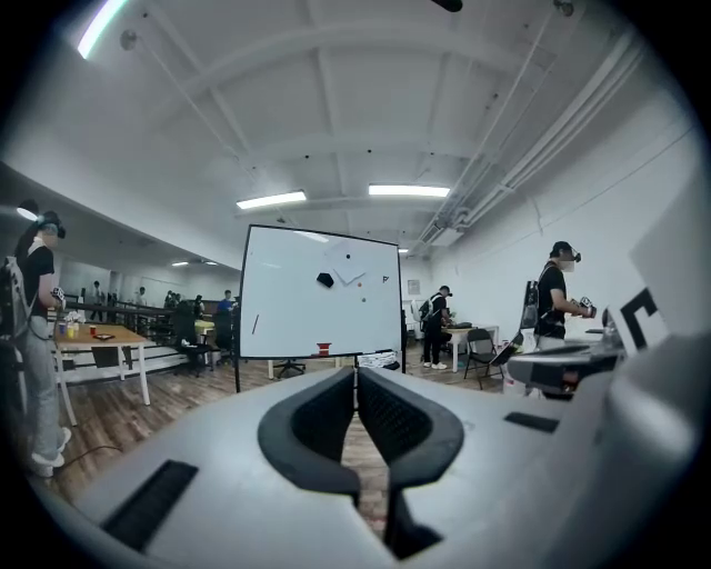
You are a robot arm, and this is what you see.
The distance between the lens and the point at (454, 147) is two hundred six centimetres.
The distance between the lens and the point at (376, 166) is two hundred seventy-one centimetres.
The distance between the lens and the point at (249, 187) is two hundred eighty-five centimetres.
The distance between the lens and the point at (252, 235) is one hundred three centimetres.
